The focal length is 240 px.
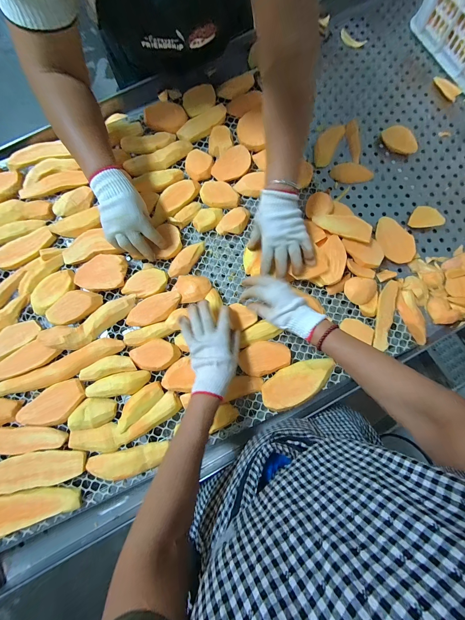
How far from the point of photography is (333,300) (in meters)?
0.528

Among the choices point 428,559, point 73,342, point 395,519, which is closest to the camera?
point 428,559

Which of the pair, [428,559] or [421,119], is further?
[421,119]

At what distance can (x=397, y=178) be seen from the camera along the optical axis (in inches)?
23.09

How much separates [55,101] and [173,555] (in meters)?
0.706

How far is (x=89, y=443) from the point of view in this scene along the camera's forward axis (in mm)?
458

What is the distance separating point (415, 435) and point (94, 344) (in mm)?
555

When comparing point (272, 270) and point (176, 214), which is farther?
point (176, 214)

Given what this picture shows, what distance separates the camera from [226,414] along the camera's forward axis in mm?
463

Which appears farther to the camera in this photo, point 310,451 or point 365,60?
point 365,60

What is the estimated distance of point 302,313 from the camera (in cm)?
41.9

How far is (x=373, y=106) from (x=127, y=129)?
632 millimetres

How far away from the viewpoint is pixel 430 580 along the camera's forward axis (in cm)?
14.4

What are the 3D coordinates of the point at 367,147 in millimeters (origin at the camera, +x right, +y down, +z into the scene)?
(344, -415, 606)

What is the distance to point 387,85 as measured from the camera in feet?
2.048

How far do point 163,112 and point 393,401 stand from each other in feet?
2.527

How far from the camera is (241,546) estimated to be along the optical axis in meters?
0.207

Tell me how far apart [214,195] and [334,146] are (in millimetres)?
334

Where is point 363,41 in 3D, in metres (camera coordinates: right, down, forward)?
(0.356, -0.731, 0.647)

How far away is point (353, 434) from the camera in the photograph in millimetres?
393

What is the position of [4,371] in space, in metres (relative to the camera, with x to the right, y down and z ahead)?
(-0.477, 0.128, 0.497)

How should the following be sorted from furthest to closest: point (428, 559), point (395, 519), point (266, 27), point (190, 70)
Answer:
point (190, 70) > point (266, 27) > point (395, 519) > point (428, 559)

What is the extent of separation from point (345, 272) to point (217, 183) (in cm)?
35.9
